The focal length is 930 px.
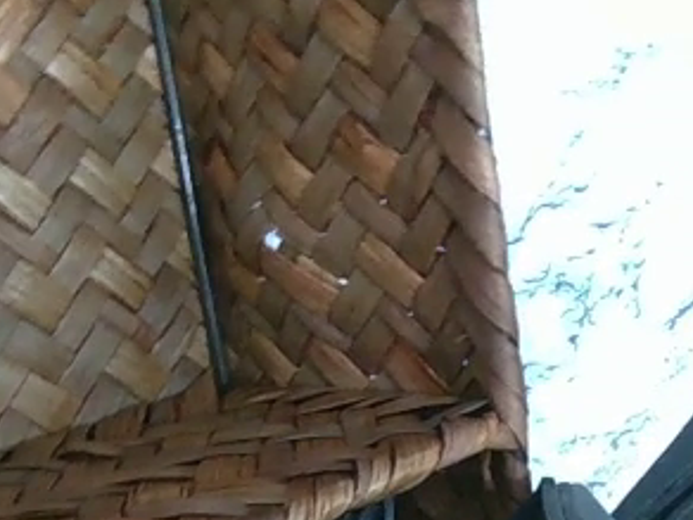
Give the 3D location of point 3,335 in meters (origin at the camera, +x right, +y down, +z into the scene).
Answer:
(-0.057, 0.013, 0.167)

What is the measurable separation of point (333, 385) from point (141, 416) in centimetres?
3.8

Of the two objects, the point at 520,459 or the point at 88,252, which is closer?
the point at 520,459

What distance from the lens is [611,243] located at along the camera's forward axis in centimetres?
30.1

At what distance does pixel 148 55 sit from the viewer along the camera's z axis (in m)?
0.19

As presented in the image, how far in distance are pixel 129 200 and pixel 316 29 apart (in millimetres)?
57

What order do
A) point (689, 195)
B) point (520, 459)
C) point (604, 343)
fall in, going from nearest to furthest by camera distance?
point (520, 459)
point (604, 343)
point (689, 195)

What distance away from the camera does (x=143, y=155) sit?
18.8 centimetres

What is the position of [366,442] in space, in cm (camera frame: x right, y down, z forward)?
(0.3, 2.6, 13.0)

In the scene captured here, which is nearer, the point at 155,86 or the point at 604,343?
the point at 155,86

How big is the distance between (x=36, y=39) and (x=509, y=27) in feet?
0.45

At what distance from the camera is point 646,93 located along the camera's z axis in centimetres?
32.0

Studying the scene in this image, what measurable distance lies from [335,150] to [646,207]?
196 millimetres

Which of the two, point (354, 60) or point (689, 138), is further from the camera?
point (689, 138)

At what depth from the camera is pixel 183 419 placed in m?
0.17

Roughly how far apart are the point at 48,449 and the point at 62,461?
1.1 centimetres

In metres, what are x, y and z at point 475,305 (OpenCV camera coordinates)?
(0.019, 0.007, 0.137)

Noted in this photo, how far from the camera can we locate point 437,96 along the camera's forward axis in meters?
0.13

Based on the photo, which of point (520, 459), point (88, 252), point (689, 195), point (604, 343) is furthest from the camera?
point (689, 195)

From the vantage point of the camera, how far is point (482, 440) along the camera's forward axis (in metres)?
0.13

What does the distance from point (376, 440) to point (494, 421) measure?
18mm

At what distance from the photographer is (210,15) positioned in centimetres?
17.1

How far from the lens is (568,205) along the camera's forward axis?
28.6 cm
